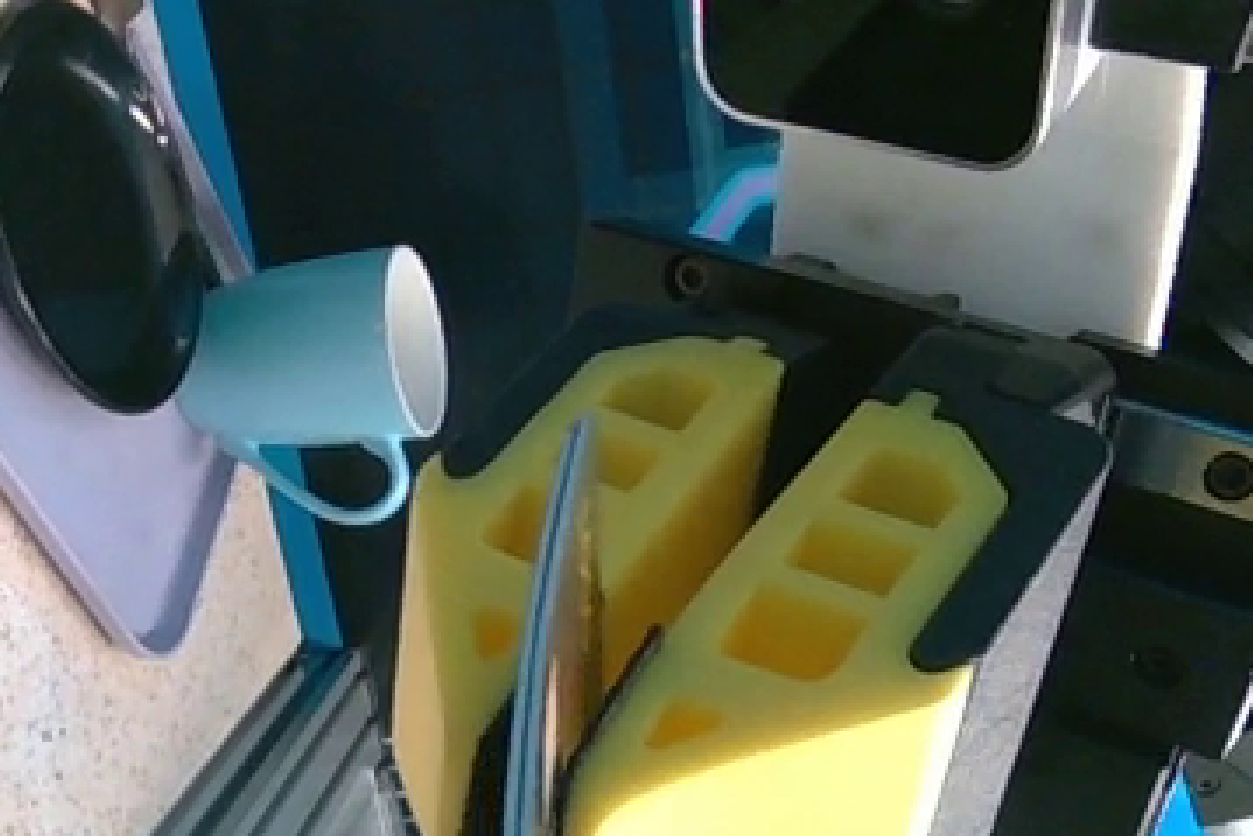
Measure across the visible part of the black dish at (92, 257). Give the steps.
True size ≈ 14.4 cm
Opposite edges: (17, 15), (143, 411)
Size in pixels = √((143 - 17)² + (411 - 15)²) = 416 px
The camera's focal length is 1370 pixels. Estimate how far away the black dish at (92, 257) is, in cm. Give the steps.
Distance from the camera = focal length · true size / size in pixels = 1370 · 14.4 / 416 = 47.4 cm
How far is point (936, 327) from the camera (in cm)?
15.5
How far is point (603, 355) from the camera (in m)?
0.152
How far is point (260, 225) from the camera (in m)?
0.712
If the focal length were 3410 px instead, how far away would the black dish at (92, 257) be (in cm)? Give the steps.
Distance from the camera = focal length · true size / size in pixels = 3410 · 14.4 / 416 = 118.0 cm
